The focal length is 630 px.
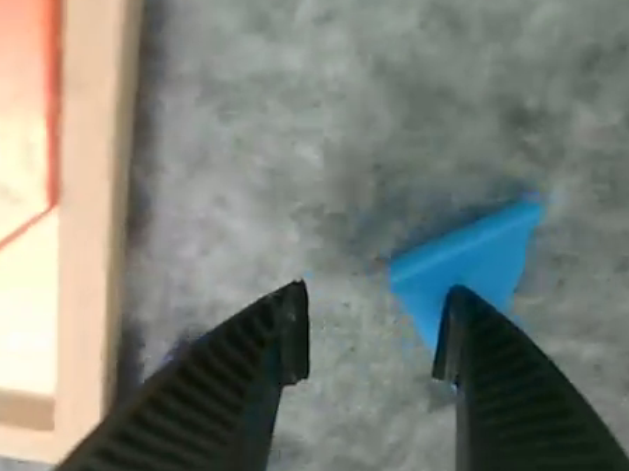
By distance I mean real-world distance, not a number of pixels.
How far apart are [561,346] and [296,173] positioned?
0.217 ft

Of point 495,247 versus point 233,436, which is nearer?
point 233,436

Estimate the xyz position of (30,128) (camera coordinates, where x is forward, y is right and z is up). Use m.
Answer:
(0.109, -0.048, 0.018)

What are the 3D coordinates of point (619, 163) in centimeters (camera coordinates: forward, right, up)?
(11.3, 5.5, 1.3)

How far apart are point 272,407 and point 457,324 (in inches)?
1.37

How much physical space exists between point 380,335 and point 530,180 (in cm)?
4.5

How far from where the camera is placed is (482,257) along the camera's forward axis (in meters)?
0.12

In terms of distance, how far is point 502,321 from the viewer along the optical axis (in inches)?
4.37

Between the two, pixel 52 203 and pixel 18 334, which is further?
pixel 18 334

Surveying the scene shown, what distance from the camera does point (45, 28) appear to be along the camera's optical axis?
0.10m

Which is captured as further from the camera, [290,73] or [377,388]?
[377,388]

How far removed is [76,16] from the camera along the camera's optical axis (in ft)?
0.33

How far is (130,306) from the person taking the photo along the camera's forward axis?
137 mm

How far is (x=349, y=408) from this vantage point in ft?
0.47

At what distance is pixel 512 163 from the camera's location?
0.12 meters

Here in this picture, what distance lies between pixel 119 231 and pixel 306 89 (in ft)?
0.15

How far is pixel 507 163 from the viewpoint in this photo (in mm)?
115

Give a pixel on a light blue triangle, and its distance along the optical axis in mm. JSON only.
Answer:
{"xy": [465, 261], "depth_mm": 120}
